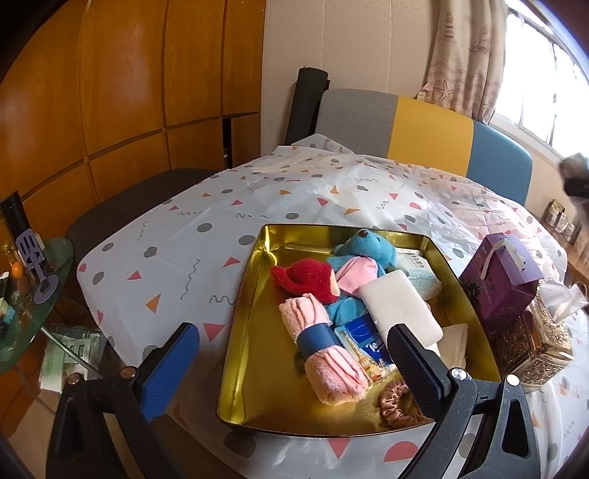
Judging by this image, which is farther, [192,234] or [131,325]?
[192,234]

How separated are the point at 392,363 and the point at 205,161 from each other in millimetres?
1218

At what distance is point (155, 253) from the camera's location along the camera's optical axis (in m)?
0.357

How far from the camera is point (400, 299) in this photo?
22.0 cm

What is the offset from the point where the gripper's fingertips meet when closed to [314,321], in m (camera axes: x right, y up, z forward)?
(0.022, -0.028, 0.085)

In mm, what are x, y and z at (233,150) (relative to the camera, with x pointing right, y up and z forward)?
(-353, 638, 1211)

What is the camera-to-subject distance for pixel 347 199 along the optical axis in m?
0.506

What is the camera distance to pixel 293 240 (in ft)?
1.187

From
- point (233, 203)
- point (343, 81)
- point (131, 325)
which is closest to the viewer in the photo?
point (131, 325)

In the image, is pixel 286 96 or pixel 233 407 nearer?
pixel 233 407

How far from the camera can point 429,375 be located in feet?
0.214

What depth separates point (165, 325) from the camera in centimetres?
24.6

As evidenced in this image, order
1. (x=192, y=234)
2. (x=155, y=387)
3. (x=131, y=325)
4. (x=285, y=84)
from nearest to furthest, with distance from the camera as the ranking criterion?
(x=155, y=387) < (x=131, y=325) < (x=192, y=234) < (x=285, y=84)

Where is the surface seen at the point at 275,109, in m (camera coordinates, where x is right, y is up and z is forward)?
(-0.115, 0.988, 1.276)

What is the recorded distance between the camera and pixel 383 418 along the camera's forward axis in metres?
0.167

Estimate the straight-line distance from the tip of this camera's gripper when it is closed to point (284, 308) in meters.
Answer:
0.113

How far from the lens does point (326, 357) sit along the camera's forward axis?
183 mm

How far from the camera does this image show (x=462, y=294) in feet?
0.769

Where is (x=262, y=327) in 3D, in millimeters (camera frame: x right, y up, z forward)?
(-35, -82, 255)

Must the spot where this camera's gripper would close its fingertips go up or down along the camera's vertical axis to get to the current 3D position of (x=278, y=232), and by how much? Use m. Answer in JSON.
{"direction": "up", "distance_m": 0.074}

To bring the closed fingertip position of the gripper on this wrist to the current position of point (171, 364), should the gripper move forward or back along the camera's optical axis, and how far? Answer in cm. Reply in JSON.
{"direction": "back", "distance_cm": 5.4}

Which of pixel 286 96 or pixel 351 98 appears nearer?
pixel 351 98

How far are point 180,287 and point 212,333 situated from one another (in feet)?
0.323

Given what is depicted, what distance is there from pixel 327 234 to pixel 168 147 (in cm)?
90.7

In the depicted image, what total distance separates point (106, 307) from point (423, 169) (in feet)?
3.671

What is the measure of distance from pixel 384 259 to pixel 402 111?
2.982 ft

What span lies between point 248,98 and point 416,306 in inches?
57.91
